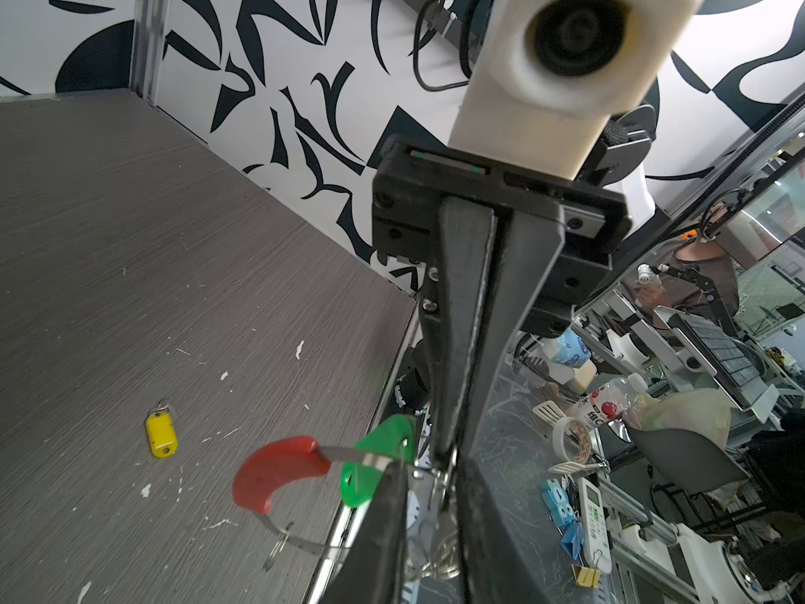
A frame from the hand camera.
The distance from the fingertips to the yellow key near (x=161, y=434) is 41 cm.
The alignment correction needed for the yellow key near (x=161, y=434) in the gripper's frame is 29 cm to the left and 21 cm down.
